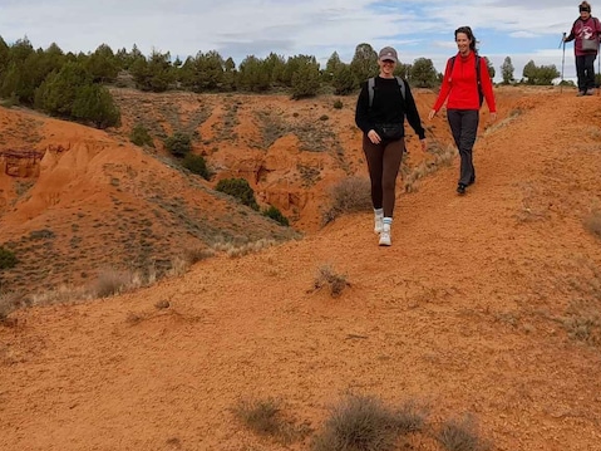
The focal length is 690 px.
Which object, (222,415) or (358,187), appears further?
(358,187)

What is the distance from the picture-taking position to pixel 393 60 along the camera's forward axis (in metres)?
7.58

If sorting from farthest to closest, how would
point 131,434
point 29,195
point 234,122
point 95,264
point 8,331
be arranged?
point 234,122
point 29,195
point 95,264
point 8,331
point 131,434

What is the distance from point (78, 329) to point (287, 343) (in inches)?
91.2

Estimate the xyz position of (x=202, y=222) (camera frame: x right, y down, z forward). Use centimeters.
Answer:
(-372, -13, 2793)

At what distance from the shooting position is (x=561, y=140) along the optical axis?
34.9 ft

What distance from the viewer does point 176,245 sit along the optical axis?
2496 centimetres

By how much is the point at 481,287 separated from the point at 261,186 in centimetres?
3651

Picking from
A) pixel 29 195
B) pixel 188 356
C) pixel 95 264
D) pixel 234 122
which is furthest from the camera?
pixel 234 122

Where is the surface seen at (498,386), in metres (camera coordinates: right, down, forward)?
(1.49, 1.21, 5.12)

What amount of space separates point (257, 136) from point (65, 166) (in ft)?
62.2

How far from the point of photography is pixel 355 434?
14.2ft

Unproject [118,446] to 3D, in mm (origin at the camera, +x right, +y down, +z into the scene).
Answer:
(-1126, 1391, 4686)

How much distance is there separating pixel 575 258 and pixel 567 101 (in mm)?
6503

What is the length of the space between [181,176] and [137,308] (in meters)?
23.9

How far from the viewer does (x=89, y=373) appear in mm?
6040

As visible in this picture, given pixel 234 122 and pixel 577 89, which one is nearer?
pixel 577 89

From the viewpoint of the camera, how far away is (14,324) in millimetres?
7303

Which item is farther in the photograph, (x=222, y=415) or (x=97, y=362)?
(x=97, y=362)

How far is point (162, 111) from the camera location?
164 ft

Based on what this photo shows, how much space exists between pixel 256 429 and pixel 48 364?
2502 millimetres

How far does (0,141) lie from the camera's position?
34535 millimetres

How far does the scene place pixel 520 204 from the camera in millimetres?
8406
